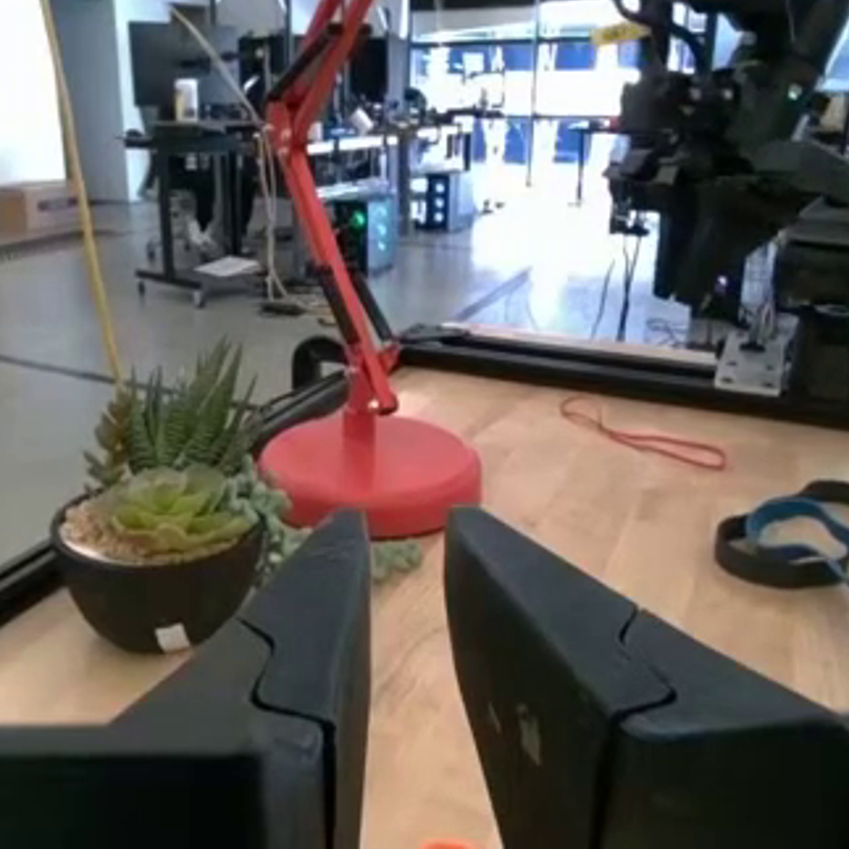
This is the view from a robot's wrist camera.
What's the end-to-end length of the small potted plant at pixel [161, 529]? About 13.3 centimetres, I think.
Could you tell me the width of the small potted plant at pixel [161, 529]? About 8.8 centimetres, judging by the image.
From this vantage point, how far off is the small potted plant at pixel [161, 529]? Close to 37.0 centimetres.
